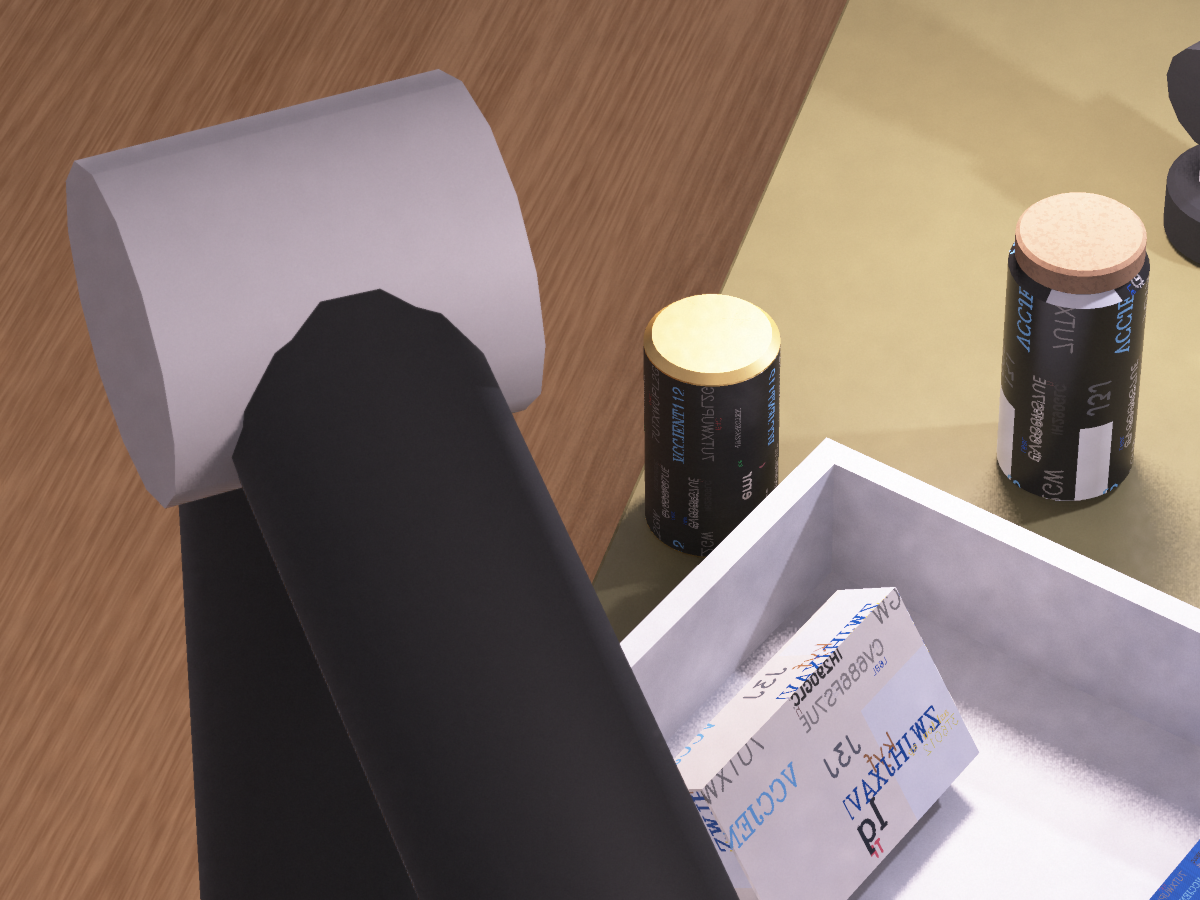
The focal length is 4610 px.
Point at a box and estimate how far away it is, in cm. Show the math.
Position in the image: (827, 753)
Edge pixels: (751, 679), (908, 831)
Apparent span = sqrt((908 - 751)^2 + (831 - 679)^2) = 219 px
True span: about 10.2 cm
Depth = focal length * true span / apparent span = 4610 * 10.2 / 219 = 214.7 cm
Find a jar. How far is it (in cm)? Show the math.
Position in the image: (1072, 346)
Edge pixels: (1059, 500), (1084, 193)
Apparent span = sqrt((1084 - 1059)^2 + (500 - 193)^2) = 308 px
True span: about 15.9 cm
Depth = focal length * true span / apparent span = 4610 * 15.9 / 308 = 238.0 cm
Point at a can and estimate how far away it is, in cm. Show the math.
Position in the image: (709, 418)
Edge pixels: (712, 294), (712, 550)
Apparent span = 550 - 294 = 256 px
True span: about 12.8 cm
Depth = focal length * true span / apparent span = 4610 * 12.8 / 256 = 230.5 cm
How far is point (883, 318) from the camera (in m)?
2.407
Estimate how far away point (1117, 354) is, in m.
2.236
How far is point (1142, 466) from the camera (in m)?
2.320
